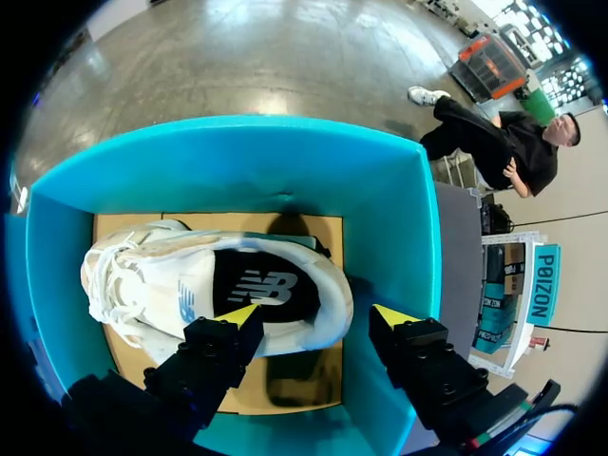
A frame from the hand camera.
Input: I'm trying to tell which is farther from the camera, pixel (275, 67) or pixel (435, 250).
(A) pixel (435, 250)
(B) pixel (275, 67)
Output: B
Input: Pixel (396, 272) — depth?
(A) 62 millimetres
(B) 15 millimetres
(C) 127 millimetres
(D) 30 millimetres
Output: C
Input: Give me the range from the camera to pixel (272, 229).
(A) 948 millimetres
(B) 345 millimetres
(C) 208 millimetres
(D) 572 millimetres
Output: C
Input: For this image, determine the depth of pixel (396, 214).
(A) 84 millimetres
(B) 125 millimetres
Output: B
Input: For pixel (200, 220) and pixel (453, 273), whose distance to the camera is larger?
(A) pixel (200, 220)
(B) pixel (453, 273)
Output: B
